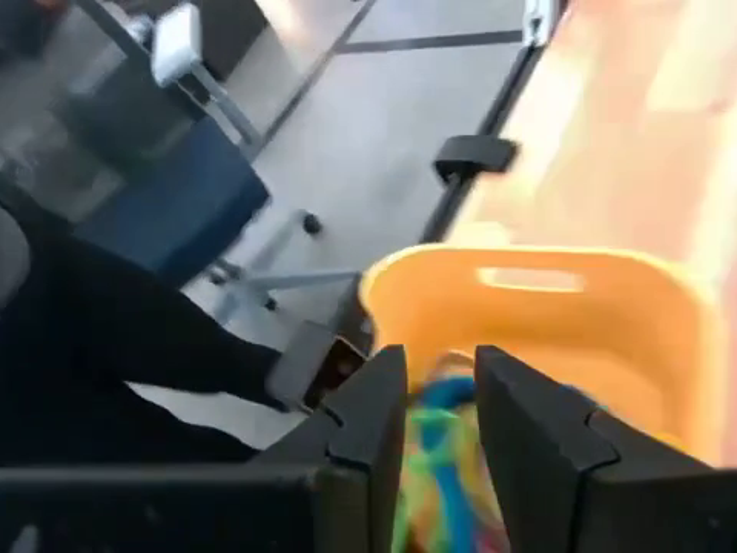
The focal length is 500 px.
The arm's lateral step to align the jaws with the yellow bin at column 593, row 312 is 0.08 m to the right.
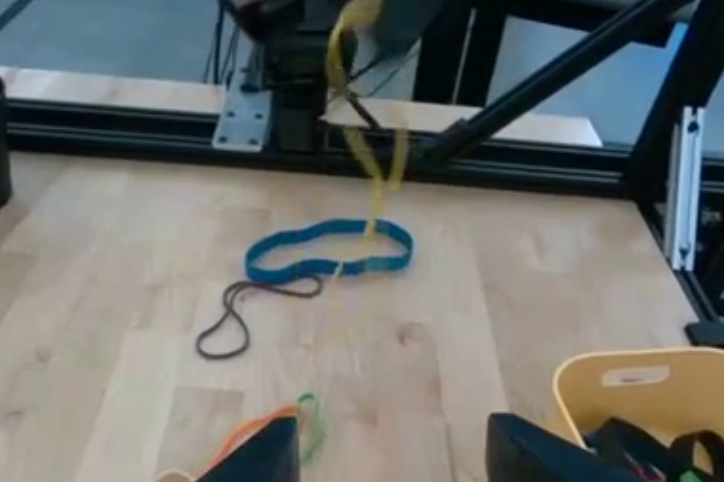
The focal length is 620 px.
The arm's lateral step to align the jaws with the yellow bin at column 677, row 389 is 0.21 m to the right.
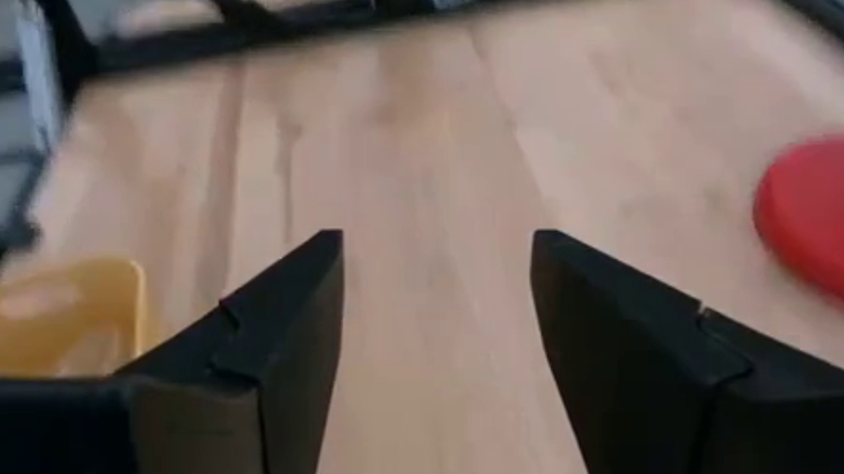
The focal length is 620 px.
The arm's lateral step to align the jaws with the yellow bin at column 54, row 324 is 0.21 m to the left.
